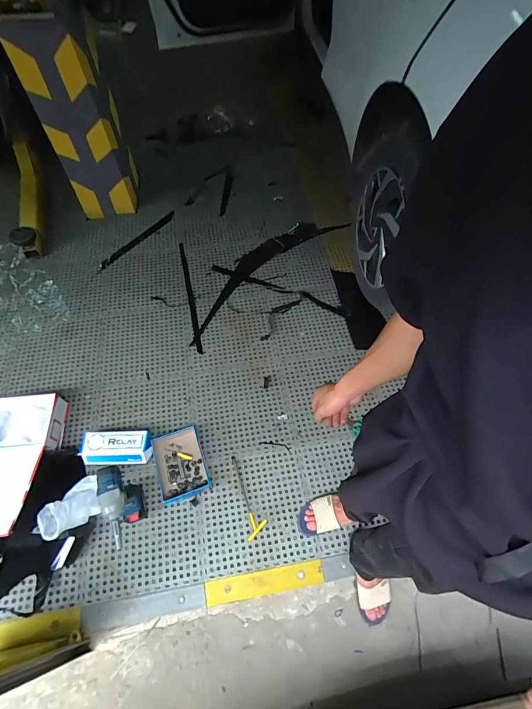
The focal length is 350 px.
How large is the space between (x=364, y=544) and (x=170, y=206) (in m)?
1.991

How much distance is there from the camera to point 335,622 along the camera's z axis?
3.724 feet

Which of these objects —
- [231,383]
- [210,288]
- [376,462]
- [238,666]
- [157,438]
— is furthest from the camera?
[210,288]

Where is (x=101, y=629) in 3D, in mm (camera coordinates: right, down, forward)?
(-510, 855, 1098)

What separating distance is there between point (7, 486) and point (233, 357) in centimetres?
92.9

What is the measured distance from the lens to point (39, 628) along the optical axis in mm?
1090

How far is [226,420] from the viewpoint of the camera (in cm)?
144.6

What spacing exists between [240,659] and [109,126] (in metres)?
2.306

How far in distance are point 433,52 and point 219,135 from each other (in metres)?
1.730

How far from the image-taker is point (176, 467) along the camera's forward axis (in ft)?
4.362

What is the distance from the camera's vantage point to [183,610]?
1130mm

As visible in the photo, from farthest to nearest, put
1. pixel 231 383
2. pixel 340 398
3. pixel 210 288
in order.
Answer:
pixel 210 288 → pixel 231 383 → pixel 340 398

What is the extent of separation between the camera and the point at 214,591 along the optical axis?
1137 mm

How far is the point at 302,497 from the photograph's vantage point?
1.286 meters

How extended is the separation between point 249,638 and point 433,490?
104.2 cm

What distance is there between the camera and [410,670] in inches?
43.73

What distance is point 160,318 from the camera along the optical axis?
1696mm

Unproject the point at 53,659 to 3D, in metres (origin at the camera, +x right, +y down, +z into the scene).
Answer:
(-0.547, 0.786, 0.911)

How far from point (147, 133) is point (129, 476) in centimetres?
199.9

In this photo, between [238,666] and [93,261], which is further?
[93,261]

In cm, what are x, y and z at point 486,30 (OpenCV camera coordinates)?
(61.9, -90.8, 99.2)

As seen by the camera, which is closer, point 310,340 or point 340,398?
point 340,398
